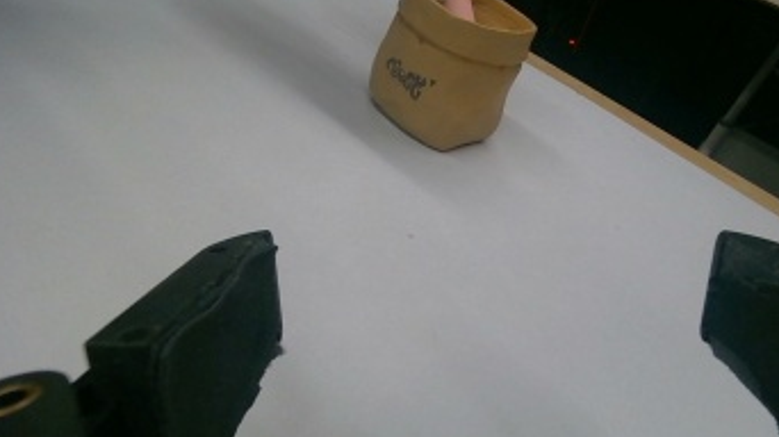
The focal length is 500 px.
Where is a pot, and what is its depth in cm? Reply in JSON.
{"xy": [452, 60], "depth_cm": 26.0}
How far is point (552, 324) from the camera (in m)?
0.21
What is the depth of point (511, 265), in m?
0.23
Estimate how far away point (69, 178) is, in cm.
19.2
